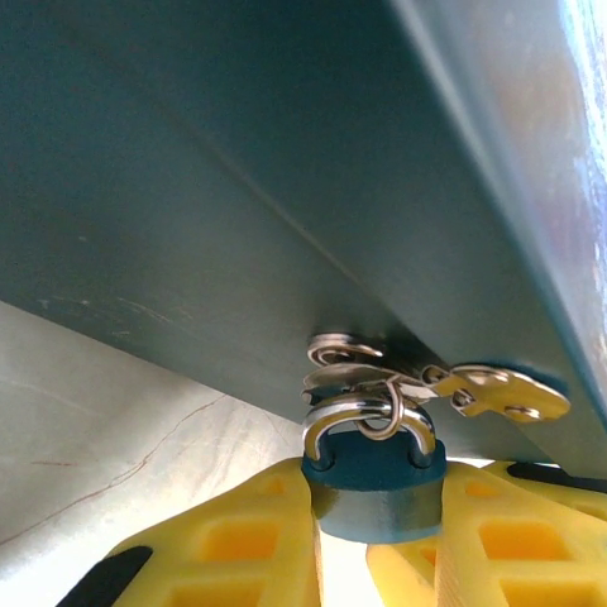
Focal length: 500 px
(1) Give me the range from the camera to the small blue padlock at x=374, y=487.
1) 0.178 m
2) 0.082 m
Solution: 2)
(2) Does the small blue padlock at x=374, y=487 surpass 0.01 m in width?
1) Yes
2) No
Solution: 1)
